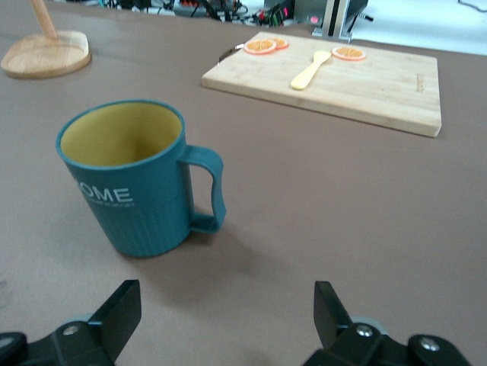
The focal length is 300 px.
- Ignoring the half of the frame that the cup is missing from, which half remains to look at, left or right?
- left
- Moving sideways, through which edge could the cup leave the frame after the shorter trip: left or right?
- left
